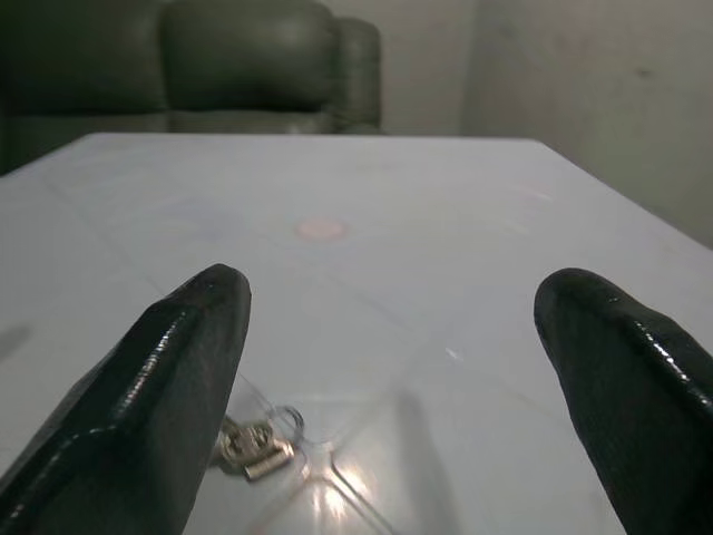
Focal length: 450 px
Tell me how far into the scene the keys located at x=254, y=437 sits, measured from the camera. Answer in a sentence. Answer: Relative to the camera, the keys located at x=254, y=437 sits at a depth of 20.7 cm.
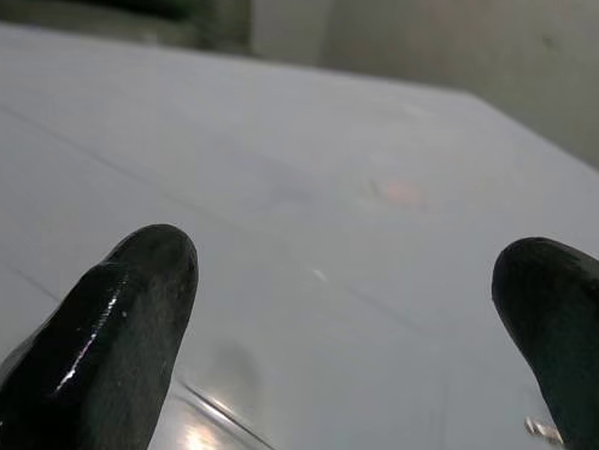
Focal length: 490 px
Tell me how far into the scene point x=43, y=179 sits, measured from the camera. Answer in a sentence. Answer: Relative to the camera, point x=43, y=179 sits at a depth of 29.8 cm.
